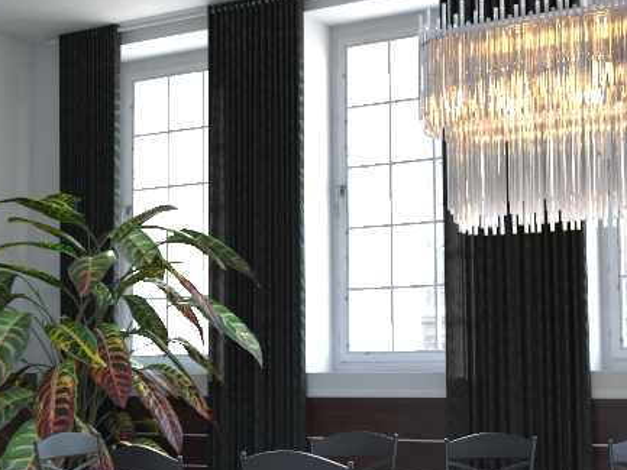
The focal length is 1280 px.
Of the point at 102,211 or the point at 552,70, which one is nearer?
the point at 552,70

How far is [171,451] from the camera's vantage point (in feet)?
23.9

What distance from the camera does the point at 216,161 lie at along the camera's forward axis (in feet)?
23.7

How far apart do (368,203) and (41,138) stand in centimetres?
222

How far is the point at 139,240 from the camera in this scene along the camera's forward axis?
7.34 metres

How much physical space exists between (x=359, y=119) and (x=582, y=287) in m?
1.81

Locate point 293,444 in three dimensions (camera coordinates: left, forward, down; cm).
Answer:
(11, 679, 112)

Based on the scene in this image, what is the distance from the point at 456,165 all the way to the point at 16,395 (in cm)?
296

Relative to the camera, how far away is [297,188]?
6.93m

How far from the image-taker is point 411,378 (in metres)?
6.57

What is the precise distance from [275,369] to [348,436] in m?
1.49

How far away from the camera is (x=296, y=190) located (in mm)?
6948

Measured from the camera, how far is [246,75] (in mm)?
7174

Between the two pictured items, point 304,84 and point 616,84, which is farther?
point 304,84

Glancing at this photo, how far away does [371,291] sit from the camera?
7.15 metres

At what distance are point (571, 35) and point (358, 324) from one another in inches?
127

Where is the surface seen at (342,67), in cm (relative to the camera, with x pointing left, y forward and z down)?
(-16, 734, -95)

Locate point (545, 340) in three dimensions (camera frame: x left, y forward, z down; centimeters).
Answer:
(-111, 619, 51)

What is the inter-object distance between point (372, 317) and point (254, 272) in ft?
2.34

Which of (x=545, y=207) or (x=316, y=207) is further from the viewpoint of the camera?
(x=316, y=207)

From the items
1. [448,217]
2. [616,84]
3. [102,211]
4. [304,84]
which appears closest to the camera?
[616,84]

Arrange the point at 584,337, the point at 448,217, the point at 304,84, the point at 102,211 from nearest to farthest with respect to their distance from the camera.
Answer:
the point at 584,337, the point at 448,217, the point at 304,84, the point at 102,211

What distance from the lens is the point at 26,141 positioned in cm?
803
